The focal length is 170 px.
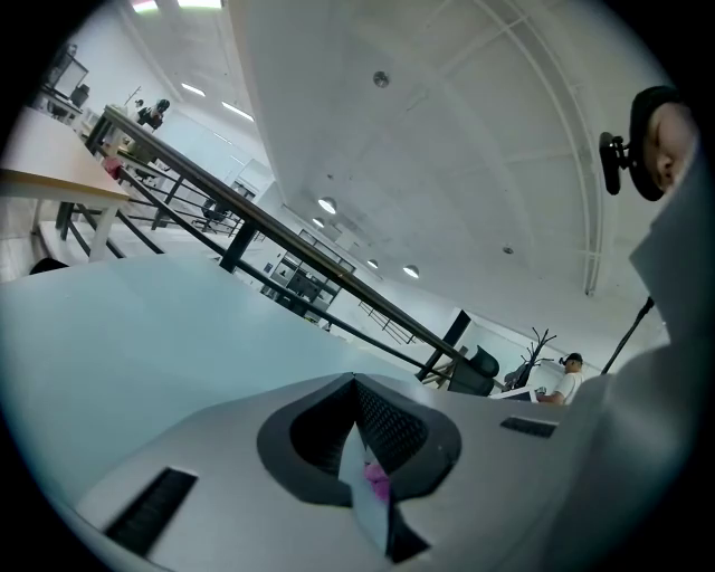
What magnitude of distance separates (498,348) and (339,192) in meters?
6.356

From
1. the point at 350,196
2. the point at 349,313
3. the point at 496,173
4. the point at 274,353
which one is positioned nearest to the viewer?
the point at 274,353

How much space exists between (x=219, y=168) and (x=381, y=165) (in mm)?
4096

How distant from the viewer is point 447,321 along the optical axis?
451.1 cm

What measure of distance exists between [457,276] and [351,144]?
4.155m

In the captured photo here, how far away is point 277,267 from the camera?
259.08 inches

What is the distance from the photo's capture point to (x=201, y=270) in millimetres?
413

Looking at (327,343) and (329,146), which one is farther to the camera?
(329,146)

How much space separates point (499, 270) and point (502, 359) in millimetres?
2481

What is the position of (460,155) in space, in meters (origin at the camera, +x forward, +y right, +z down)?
(2.023, 1.613, -2.022)

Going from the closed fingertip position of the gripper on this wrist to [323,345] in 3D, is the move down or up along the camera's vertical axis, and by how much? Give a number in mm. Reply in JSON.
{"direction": "down", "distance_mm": 167}

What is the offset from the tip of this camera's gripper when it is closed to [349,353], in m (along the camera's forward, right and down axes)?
(0.546, -0.044, 0.229)

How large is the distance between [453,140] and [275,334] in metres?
3.193

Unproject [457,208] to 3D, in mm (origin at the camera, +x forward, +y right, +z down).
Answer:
(2881, 1957, -1500)

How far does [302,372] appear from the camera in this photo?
0.364 m

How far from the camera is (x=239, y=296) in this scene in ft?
1.543

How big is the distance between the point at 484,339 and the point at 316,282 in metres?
6.633

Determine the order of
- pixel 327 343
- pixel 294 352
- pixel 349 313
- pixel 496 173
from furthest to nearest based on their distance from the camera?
pixel 349 313, pixel 496 173, pixel 327 343, pixel 294 352

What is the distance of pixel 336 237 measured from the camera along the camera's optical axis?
20.646 ft

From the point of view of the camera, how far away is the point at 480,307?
12.571 ft

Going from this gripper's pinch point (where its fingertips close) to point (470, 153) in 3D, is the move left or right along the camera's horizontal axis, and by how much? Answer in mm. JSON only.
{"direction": "right", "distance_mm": 1705}

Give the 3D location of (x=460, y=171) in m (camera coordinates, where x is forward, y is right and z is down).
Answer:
(2.243, 1.710, -1.883)

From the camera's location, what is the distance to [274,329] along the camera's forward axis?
0.457 m

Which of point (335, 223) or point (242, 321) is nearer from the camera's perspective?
point (242, 321)

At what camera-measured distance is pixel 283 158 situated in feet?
10.687

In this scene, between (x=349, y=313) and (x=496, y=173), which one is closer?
(x=496, y=173)

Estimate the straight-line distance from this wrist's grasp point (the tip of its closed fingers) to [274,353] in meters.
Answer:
0.341
